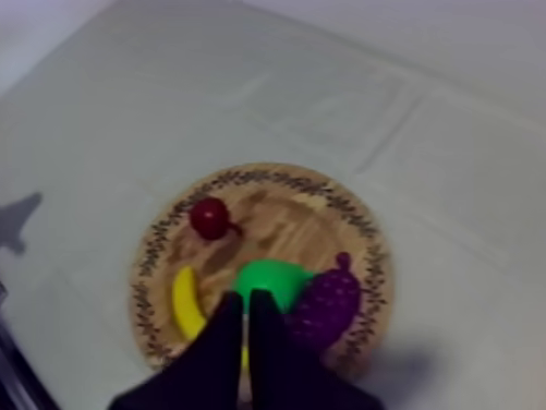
Which one is more in the foreground, the spot at pixel (x=50, y=173) or the spot at pixel (x=26, y=306)? -> The spot at pixel (x=26, y=306).
Checking: how far is the spot at pixel (x=189, y=286) from my camera right now? -> Around 45.4 centimetres.
What's the straight distance from the spot at pixel (x=50, y=173) over to the spot at pixel (x=26, y=306)? -> Around 22.0 centimetres.
